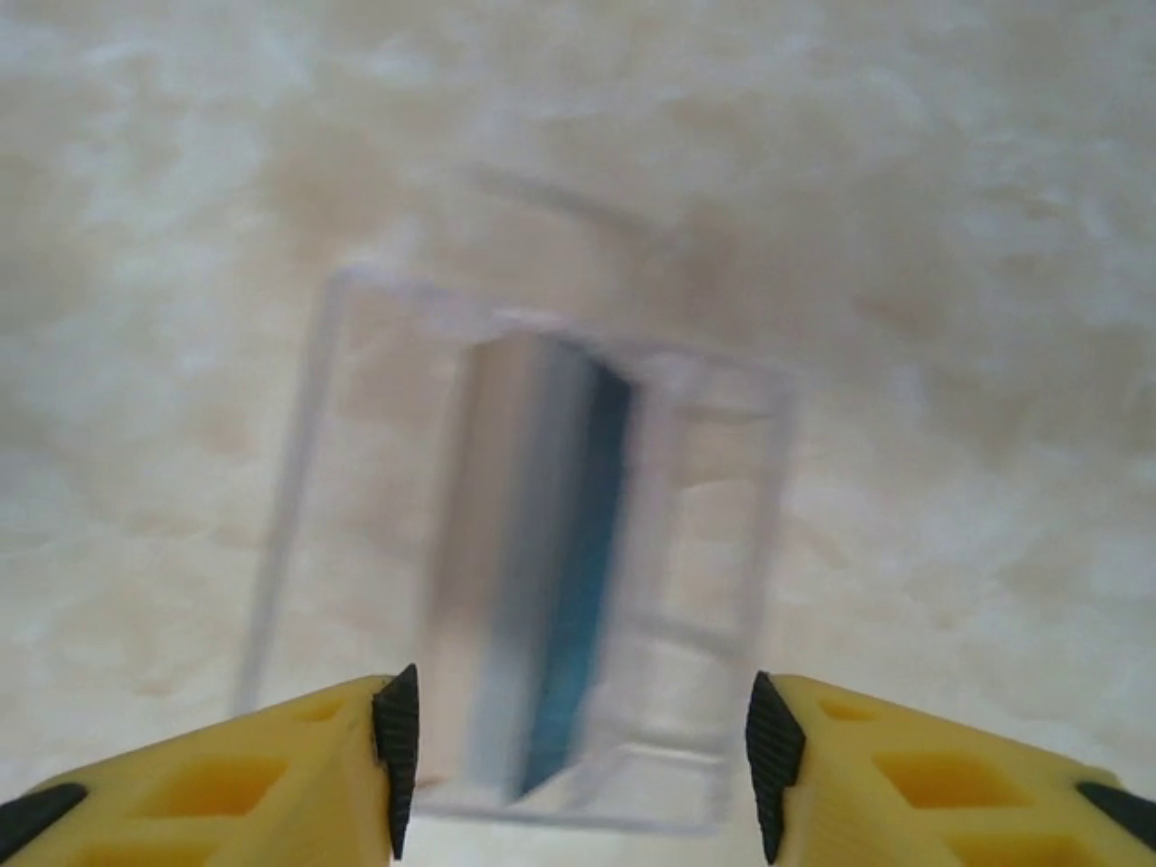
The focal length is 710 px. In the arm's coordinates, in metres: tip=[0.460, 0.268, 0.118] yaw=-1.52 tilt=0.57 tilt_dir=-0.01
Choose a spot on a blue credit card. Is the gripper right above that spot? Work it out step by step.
Blue credit card: pixel (582, 578)
Where the gripper would land: (564, 614)
Gap right in the image ≈ 0.005 m
Gap up in the image ≈ 0.010 m
Image right, in the arm's axes = (cos(yaw), sin(yaw)) = (cos(-1.52), sin(-1.52)) = (0.051, -0.999)
Image up, in the arm's axes = (-sin(yaw), cos(yaw)) = (0.999, 0.051)
Move = gap right × image right + gap up × image up = 0.005 × (0.051, -0.999) + 0.010 × (0.999, 0.051) = (0.010, -0.004) m
Target = tip + move = (0.460, 0.268) + (0.010, -0.004) = (0.470, 0.264) m
Distance to move = √(0.010² + (-0.004)²) = 0.011 m
Lined up (within 0.02 m)? 0.011 < 0.02, so yes
